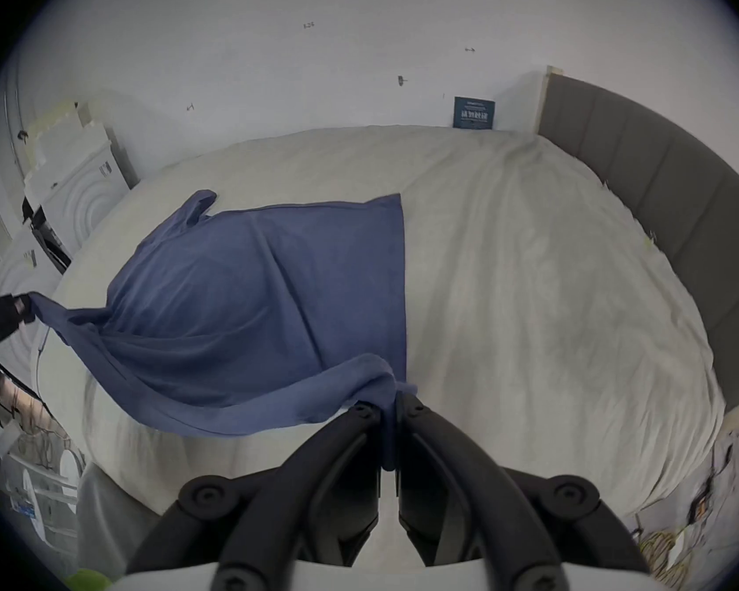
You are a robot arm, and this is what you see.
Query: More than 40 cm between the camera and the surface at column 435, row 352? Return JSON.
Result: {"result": false}
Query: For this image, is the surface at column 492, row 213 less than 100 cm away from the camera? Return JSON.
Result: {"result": true}
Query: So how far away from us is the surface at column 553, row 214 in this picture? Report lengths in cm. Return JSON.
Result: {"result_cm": 37.5}
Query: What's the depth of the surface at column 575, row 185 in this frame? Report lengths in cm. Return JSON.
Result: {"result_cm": 43.1}
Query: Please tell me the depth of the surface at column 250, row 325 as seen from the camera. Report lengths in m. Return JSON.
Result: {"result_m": 0.298}
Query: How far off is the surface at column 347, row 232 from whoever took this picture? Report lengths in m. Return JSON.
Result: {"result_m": 0.386}
